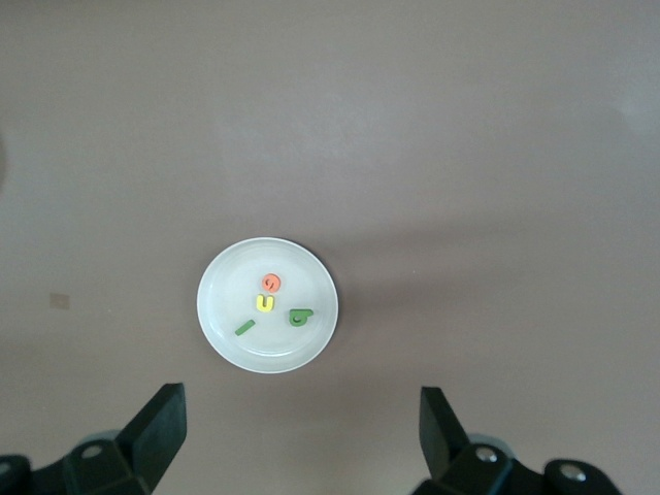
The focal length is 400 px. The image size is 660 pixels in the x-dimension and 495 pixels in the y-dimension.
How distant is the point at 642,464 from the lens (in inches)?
23.73

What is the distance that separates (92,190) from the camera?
0.564 metres

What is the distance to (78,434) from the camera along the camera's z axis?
2.068ft

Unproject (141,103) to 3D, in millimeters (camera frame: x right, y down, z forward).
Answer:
(-261, -199, 542)

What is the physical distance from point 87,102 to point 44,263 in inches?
9.56

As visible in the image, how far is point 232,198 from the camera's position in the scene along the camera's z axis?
56.0 centimetres

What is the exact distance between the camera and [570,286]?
22.27 inches

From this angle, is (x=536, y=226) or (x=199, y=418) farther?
(x=199, y=418)

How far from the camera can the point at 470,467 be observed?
99mm

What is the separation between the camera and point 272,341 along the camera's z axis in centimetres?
58.7

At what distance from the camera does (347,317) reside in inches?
22.97

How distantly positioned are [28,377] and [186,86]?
51.0 centimetres

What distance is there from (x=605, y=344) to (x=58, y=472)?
673mm

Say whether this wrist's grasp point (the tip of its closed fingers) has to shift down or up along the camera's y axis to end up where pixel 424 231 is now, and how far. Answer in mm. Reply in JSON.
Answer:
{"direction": "up", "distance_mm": 84}

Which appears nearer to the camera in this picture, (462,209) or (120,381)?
(462,209)

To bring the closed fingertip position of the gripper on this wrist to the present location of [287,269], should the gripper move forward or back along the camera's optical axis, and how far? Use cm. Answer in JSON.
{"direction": "forward", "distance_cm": 40.7}

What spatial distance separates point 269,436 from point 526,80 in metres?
0.633

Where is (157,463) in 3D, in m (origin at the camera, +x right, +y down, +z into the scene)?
(-0.056, 0.068, 0.126)

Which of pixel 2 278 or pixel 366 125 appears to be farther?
pixel 2 278

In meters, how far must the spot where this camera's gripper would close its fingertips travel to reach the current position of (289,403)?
0.482

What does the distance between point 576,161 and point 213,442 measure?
677mm

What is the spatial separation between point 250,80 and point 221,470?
1.945 feet

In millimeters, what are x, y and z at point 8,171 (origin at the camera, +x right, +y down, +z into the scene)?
(-462, -110, 563)

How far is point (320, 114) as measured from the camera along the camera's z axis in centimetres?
53.8

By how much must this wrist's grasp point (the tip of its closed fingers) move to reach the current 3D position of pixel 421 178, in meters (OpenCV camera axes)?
(0.132, -0.156, 0.384)
